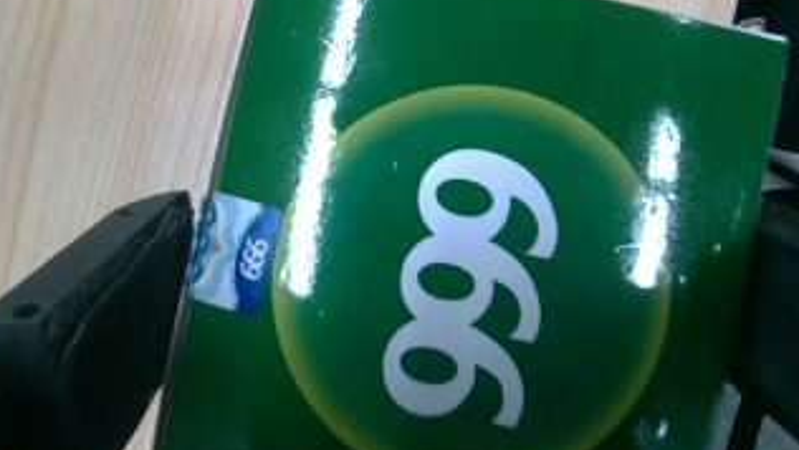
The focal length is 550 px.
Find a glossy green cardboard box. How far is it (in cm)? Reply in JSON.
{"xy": [471, 261], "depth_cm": 7.6}
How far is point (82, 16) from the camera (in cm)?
15.5
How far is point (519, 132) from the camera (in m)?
0.077
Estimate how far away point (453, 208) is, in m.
0.077
